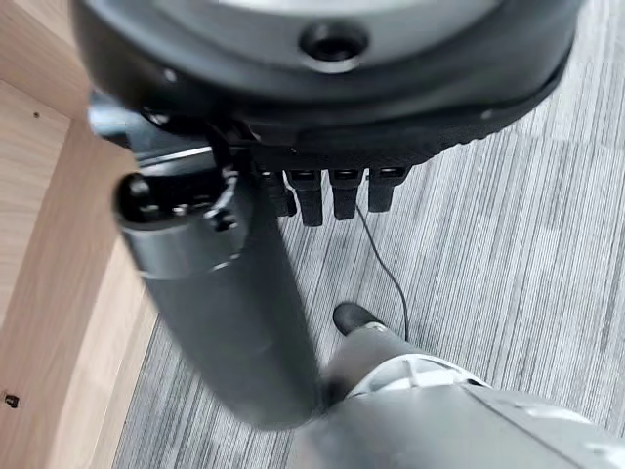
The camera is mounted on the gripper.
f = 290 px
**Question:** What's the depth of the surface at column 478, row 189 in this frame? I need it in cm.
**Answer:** 54.8

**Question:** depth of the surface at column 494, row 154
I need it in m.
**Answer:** 0.550

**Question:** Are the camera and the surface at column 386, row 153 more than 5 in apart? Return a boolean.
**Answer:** False

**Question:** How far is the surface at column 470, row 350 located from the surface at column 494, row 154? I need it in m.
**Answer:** 0.361

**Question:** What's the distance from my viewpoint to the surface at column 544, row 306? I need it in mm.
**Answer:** 509

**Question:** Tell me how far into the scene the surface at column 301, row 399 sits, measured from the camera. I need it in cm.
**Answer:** 9.4

